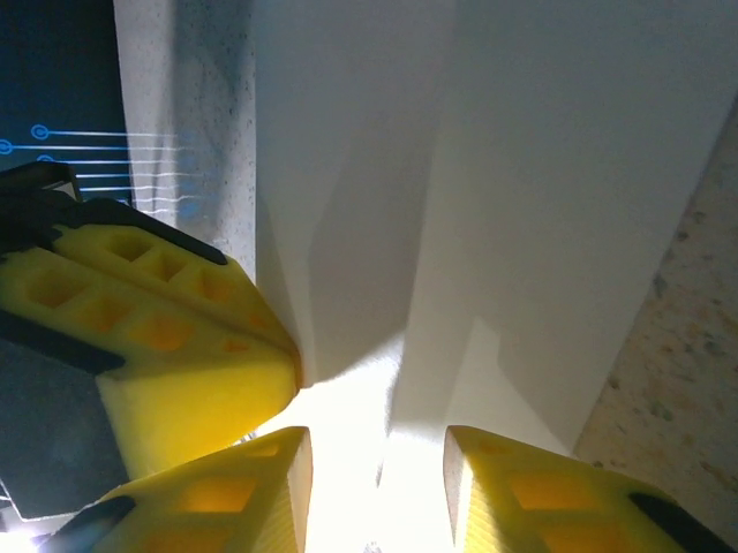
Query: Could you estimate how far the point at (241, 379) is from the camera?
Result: 9.8 cm
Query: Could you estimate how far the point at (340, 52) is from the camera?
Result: 14.3 cm
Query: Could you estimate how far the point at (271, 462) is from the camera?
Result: 7.4 cm
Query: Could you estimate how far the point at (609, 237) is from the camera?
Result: 8.2 cm
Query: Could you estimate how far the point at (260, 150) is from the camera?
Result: 20.9 cm
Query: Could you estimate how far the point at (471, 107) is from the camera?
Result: 10.3 cm
